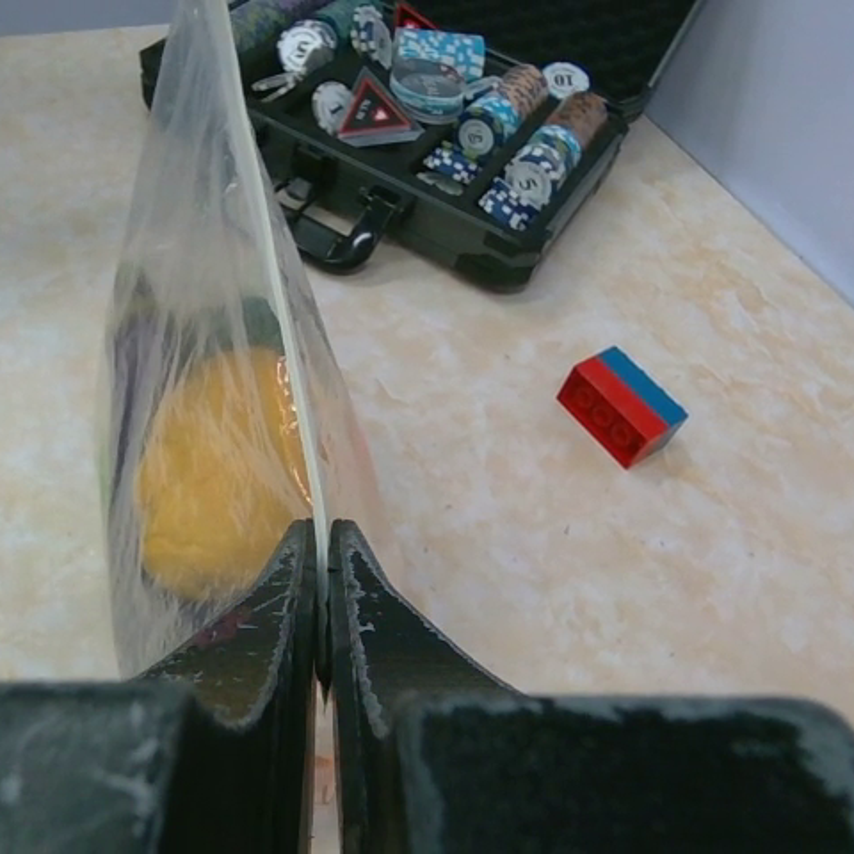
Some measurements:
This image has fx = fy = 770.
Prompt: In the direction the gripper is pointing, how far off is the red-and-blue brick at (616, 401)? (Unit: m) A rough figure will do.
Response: Roughly 0.23 m.

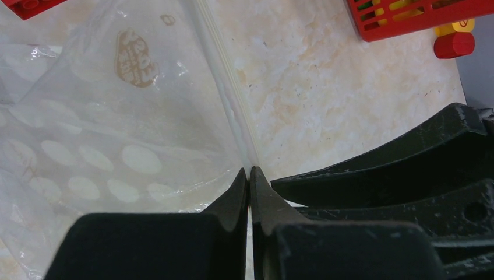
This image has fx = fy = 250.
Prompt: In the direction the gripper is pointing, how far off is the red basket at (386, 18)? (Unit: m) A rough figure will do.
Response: Roughly 0.26 m.

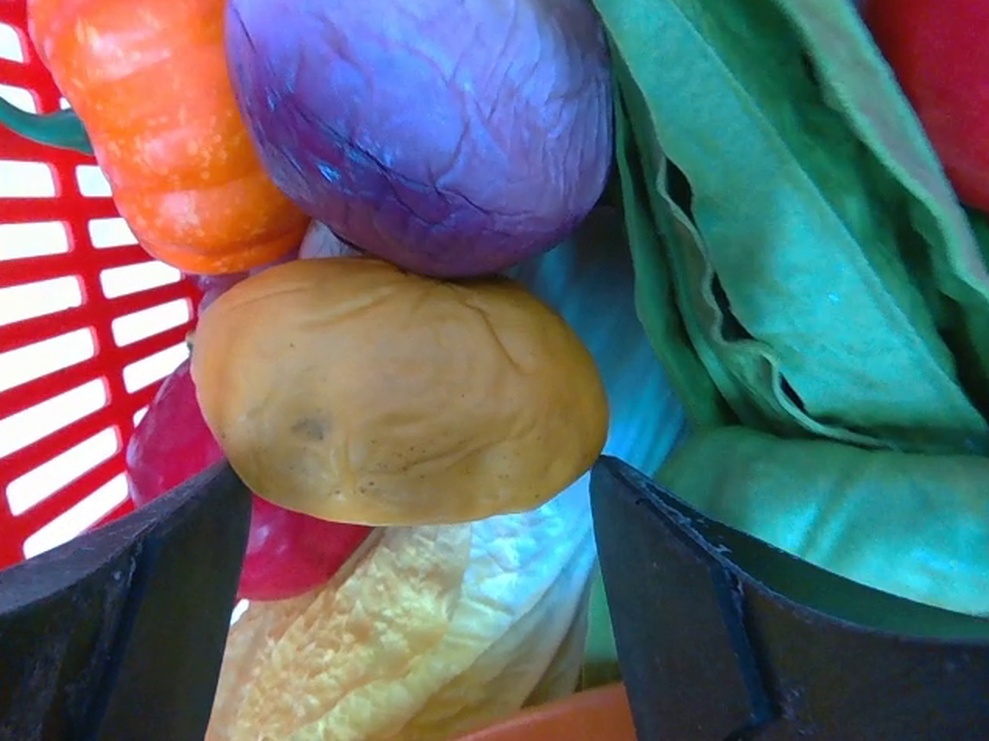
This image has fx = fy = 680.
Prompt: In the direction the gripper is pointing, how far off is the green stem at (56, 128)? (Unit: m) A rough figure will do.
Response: Roughly 0.07 m.

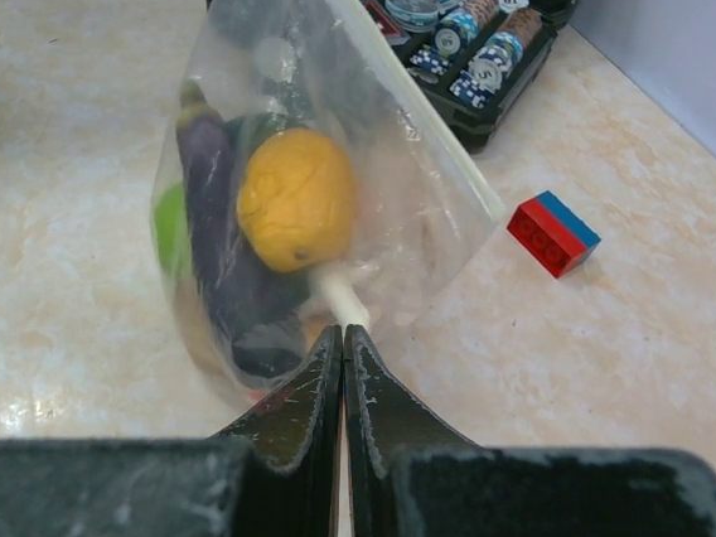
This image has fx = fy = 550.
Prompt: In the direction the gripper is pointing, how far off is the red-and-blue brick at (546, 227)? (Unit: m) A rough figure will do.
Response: Roughly 0.23 m.

